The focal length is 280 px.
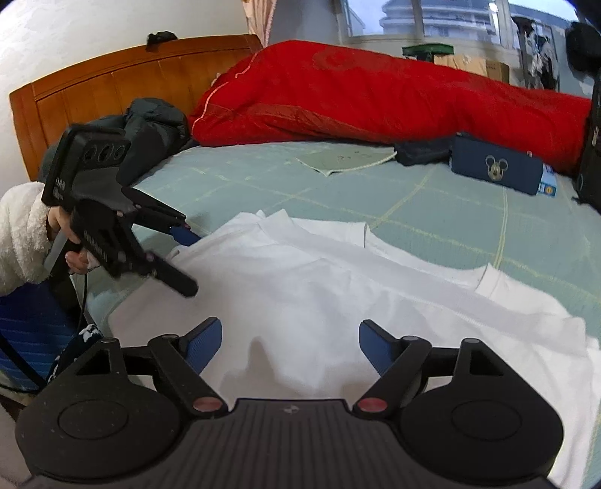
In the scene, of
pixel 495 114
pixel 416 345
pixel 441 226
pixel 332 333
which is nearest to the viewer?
pixel 416 345

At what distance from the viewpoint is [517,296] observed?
0.20 m

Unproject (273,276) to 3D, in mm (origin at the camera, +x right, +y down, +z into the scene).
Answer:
(-18, 18, 281)

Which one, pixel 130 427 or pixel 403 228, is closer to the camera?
pixel 130 427

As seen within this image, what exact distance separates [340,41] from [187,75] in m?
1.82

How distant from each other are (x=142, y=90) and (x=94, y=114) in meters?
0.26

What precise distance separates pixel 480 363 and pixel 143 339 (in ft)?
0.83

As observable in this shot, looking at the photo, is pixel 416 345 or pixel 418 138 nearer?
pixel 416 345

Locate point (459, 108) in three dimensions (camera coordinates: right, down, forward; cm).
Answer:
(41.6, -37.3, 52.9)

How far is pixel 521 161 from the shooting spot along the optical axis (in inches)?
14.80

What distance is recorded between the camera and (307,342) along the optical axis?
21.3 cm

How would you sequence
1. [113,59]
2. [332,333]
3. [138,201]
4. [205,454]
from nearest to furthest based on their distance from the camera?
[205,454] → [332,333] → [138,201] → [113,59]

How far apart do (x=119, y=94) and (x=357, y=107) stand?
101.7cm

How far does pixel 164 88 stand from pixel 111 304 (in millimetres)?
1233

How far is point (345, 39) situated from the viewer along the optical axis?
2.05m

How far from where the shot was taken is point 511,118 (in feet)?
1.51

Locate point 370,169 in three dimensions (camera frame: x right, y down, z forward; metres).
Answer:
(0.160, -0.179, 0.530)

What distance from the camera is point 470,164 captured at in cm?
45.5

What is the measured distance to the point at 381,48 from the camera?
1.86 meters

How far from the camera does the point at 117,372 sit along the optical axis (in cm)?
6.2

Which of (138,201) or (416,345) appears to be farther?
(138,201)

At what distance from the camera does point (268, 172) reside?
0.57 meters

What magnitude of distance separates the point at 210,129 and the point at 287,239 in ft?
2.59
